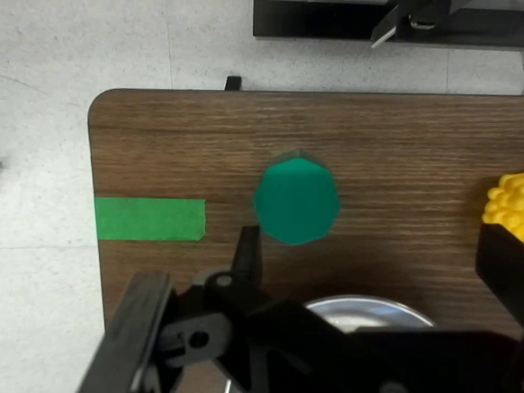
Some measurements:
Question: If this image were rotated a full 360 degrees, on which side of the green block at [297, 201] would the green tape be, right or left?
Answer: left

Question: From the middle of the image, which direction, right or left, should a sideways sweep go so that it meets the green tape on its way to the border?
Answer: left

